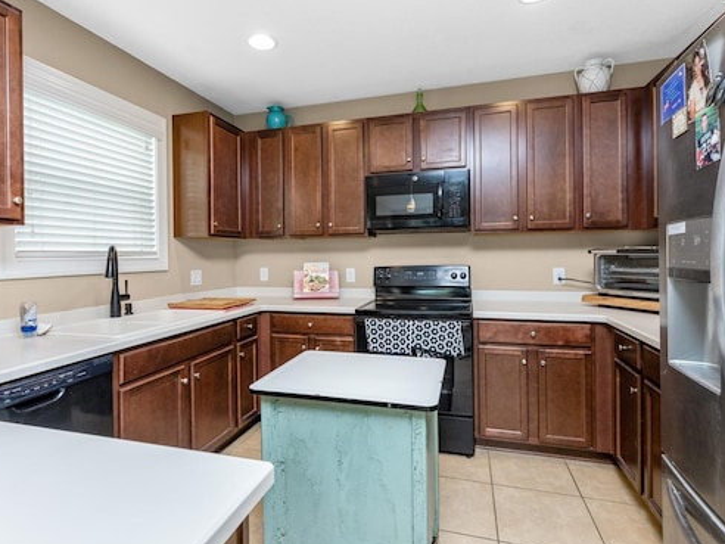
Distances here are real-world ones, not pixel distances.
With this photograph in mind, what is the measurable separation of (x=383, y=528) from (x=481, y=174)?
7.53ft

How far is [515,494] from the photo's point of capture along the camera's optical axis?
2.26 meters

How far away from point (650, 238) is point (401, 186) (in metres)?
1.72

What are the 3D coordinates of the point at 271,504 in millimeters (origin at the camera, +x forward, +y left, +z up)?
(1468, 325, -822)

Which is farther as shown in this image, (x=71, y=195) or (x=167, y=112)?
(x=167, y=112)

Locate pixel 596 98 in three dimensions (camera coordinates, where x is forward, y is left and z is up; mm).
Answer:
(2758, -1477, 1112)

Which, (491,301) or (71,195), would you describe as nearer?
(71,195)

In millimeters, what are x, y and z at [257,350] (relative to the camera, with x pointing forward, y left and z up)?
(2975, 772, -564)

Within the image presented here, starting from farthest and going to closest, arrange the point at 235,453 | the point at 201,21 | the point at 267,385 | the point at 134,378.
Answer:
1. the point at 235,453
2. the point at 201,21
3. the point at 134,378
4. the point at 267,385

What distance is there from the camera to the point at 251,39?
2.41m

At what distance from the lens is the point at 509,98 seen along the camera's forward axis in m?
3.18

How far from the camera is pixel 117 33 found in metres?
2.28

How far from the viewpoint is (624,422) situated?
234cm

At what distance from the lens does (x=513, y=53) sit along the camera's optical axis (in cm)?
277

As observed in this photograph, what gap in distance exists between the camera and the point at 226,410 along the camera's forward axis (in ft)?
8.60

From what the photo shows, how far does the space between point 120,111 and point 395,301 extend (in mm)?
2233

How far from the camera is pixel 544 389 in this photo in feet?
8.57

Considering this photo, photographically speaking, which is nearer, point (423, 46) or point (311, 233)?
point (423, 46)

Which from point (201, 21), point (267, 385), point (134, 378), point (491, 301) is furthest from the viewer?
point (491, 301)

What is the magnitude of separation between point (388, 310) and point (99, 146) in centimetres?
204

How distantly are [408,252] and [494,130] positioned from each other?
109 cm

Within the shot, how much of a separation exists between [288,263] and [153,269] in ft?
3.93

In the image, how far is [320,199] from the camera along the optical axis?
10.6ft
